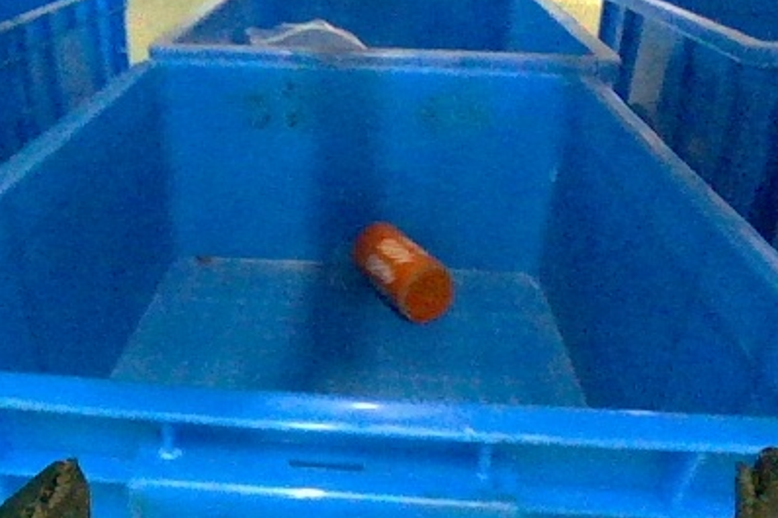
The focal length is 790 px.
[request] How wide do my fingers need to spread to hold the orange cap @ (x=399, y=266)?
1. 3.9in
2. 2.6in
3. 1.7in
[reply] 3
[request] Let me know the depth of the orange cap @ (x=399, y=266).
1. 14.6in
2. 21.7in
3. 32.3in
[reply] 2
